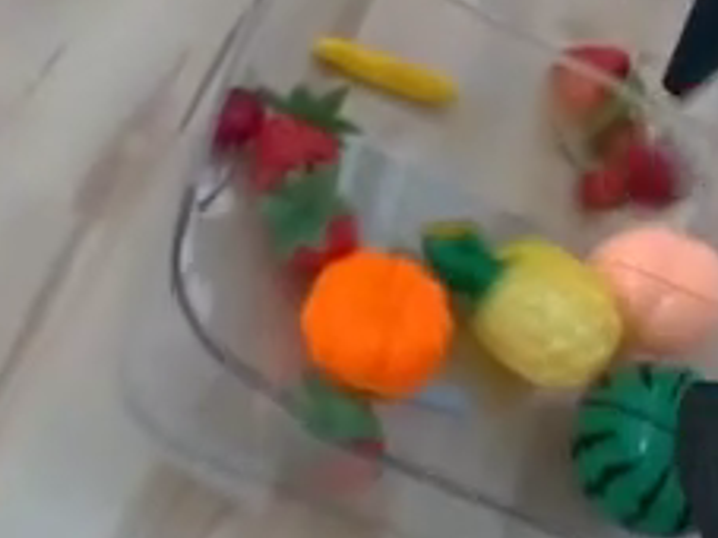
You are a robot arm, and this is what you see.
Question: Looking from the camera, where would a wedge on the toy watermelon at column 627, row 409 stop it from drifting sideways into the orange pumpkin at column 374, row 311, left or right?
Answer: left

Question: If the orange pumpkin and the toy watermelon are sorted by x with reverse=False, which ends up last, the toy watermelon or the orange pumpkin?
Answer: the toy watermelon

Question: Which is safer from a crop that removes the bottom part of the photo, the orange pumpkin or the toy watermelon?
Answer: the orange pumpkin

